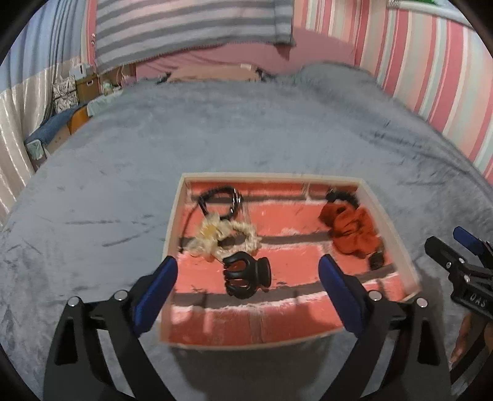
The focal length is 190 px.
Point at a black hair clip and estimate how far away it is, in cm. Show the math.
Position in the image: (257, 276)
Edge pixels: (224, 277), (270, 271)
Span in pixels = sqrt((270 - 224)^2 + (277 - 271)^2) = 46 px
Physical span ≈ 4.7 cm
Distance from the camera = focal length * physical span / span in pixels = 190 * 4.7 / 46 = 19.4 cm
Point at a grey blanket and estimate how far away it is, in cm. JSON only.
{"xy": [84, 230], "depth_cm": 22.6}
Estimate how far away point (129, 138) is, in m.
0.443
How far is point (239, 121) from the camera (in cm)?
54.1
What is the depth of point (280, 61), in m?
1.269
